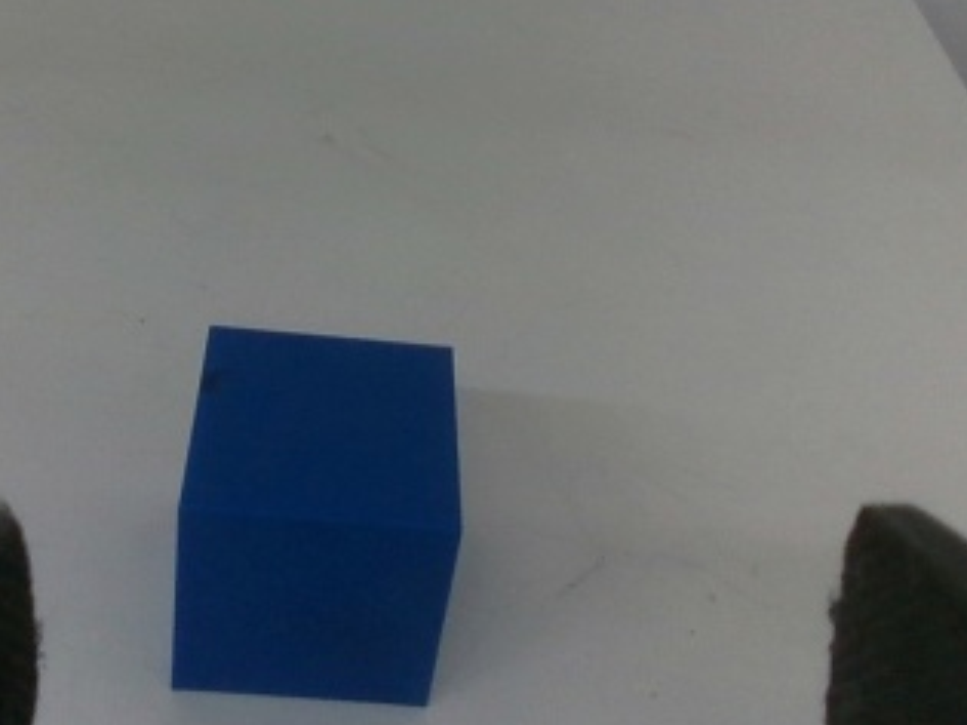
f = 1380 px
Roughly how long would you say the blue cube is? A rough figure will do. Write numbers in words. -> seven centimetres
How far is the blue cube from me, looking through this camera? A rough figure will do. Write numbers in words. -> twenty-four centimetres
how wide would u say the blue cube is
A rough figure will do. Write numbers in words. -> five centimetres
